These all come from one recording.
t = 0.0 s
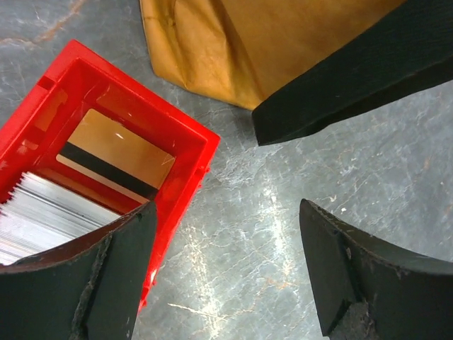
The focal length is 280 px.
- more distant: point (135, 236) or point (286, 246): point (286, 246)
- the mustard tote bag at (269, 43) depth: 8 inches
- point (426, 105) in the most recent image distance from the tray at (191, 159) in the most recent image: 20 inches
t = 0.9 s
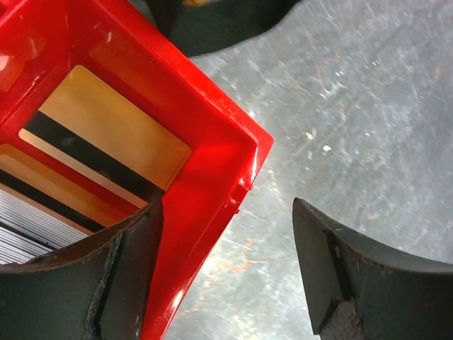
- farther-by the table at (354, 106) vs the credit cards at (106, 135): 5 inches
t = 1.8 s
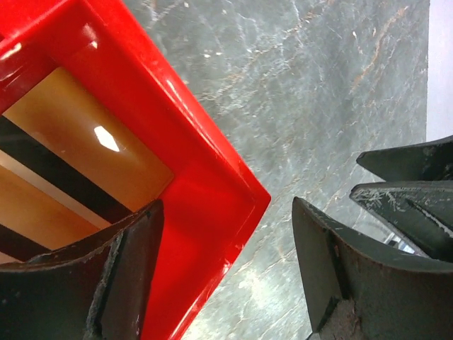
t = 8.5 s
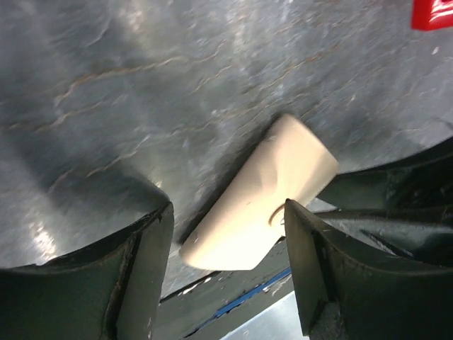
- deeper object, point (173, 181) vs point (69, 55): point (173, 181)
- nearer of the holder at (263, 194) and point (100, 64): point (100, 64)
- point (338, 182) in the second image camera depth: 11 inches
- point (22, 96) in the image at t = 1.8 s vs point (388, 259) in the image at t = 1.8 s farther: point (22, 96) in the image at t = 1.8 s
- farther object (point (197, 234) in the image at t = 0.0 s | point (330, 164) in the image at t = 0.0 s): point (330, 164) in the image at t = 0.0 s
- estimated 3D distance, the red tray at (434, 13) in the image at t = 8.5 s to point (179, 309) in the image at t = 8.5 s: 10 inches
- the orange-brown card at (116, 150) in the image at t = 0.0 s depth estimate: 10 inches
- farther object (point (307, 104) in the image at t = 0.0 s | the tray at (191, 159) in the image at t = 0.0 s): the tray at (191, 159) in the image at t = 0.0 s
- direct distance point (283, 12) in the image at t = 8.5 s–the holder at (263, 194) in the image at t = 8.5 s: 4 inches
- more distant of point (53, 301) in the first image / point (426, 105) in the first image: point (426, 105) in the first image
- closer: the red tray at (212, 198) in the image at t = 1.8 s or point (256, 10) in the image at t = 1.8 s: the red tray at (212, 198) in the image at t = 1.8 s
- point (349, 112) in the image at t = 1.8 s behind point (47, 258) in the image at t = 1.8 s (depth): 10 inches
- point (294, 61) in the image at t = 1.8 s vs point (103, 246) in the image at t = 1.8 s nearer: point (103, 246) in the image at t = 1.8 s
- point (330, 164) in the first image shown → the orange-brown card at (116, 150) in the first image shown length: 11 inches
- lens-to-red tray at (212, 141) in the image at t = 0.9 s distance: 7 inches
